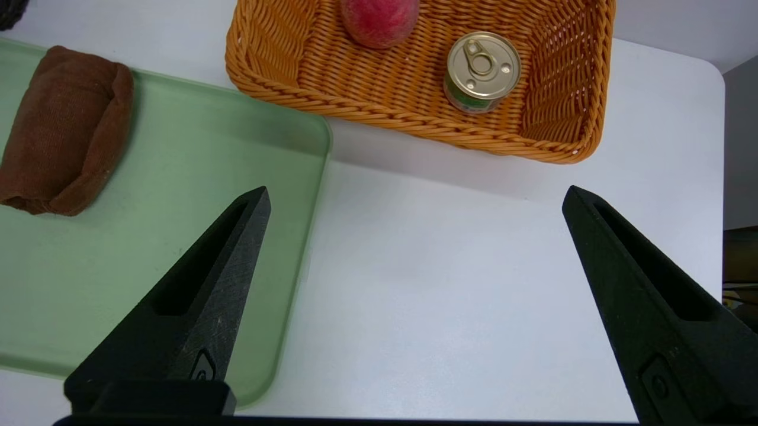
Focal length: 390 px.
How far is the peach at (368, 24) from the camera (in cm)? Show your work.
Actual size ≈ 6.2 cm
Edges: (344, 24), (414, 24)
Size in pixels = 414 - 344 = 70 px
Depth = focal length * actual size / size in pixels = 390 * 6.2 / 70 = 34.5 cm
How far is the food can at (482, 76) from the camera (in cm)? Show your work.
Actual size ≈ 7.3 cm
Edges: (477, 113), (489, 32)
Size in pixels = sqrt((489 - 477)^2 + (113 - 32)^2) = 82 px
Depth = focal length * actual size / size in pixels = 390 * 7.3 / 82 = 34.7 cm
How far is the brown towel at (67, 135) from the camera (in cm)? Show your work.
Actual size ≈ 13.1 cm
Edges: (43, 211), (94, 56)
Size in pixels = sqrt((94 - 43)^2 + (211 - 56)^2) = 163 px
Depth = focal length * actual size / size in pixels = 390 * 13.1 / 163 = 31.3 cm
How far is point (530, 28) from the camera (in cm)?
38.1
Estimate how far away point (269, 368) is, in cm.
32.3
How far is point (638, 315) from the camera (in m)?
0.080
